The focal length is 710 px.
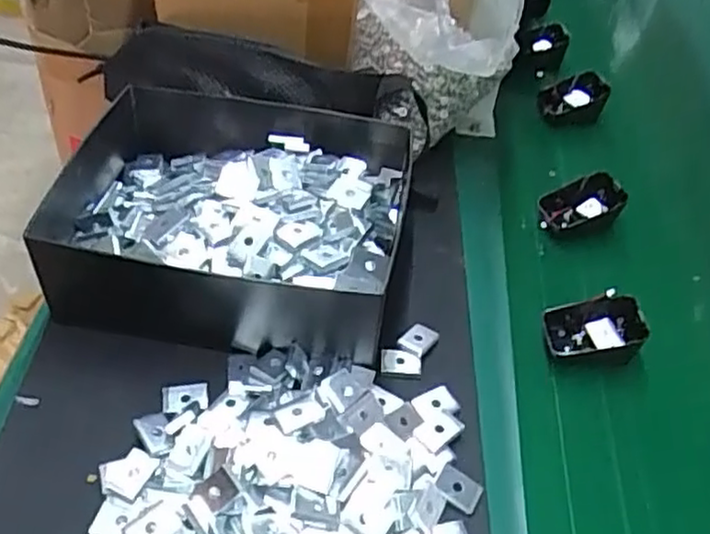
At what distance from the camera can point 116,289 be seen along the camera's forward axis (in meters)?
0.466

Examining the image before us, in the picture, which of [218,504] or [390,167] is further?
[390,167]

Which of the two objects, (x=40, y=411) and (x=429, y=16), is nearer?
(x=40, y=411)

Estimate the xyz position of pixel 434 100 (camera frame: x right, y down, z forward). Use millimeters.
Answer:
(69, -143, 613)

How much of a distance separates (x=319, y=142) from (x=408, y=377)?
0.654 ft

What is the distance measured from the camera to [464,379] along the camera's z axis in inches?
19.13

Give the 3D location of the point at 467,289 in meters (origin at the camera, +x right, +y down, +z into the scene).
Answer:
(0.086, 0.017, 0.546)

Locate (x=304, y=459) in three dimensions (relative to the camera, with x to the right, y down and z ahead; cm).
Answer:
(-2.9, 11.2, 41.4)

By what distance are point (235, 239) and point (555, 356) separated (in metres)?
0.245

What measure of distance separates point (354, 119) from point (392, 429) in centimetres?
24.4

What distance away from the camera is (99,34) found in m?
1.494

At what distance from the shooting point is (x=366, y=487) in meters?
0.409

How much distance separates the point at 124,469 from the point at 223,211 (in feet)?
0.587

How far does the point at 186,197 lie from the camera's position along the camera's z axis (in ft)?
1.693

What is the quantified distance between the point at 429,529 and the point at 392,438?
5.9 cm

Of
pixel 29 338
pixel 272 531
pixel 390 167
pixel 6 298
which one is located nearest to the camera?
pixel 272 531

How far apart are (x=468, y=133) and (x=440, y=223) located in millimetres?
154

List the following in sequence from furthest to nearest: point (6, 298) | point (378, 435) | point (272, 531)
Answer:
1. point (6, 298)
2. point (378, 435)
3. point (272, 531)

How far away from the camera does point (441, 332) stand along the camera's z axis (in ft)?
1.705

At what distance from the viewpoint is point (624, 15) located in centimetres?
253.4

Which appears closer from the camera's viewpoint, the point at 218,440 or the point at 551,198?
the point at 218,440

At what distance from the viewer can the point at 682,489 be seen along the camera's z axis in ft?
3.547

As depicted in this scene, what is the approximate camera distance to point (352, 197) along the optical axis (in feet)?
1.619
